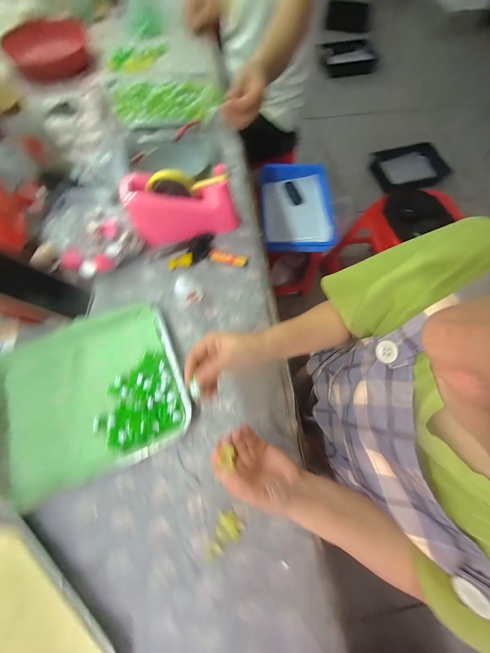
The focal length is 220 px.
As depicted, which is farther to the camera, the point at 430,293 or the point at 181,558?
the point at 181,558

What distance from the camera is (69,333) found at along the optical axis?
390mm

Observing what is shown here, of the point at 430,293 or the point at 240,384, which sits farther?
the point at 240,384

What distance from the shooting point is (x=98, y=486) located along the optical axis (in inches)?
12.81

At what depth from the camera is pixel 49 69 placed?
62.1cm

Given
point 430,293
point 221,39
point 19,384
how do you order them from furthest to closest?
1. point 221,39
2. point 19,384
3. point 430,293

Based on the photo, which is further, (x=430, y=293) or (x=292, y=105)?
(x=292, y=105)

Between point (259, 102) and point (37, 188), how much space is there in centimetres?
47.0

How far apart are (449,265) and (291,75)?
35.17 inches

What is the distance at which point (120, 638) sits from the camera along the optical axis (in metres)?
0.281

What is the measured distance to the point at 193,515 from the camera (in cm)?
32.4

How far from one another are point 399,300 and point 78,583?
20.63 inches

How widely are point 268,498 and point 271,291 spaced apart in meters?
0.328

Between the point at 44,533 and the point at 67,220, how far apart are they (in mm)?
488

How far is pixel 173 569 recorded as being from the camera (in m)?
0.306

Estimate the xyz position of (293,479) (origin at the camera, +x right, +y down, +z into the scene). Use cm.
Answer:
(6.0, 18.7, 27.0)

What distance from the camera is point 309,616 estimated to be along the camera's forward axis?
11.36 inches

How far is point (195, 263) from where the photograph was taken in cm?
44.1

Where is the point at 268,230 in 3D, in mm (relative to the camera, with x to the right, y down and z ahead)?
(82, -340, 779)

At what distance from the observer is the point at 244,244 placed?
0.454 metres

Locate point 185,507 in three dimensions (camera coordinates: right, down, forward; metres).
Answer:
(-0.088, 0.269, 0.327)

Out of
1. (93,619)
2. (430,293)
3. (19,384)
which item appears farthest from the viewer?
(19,384)

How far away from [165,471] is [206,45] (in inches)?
44.34
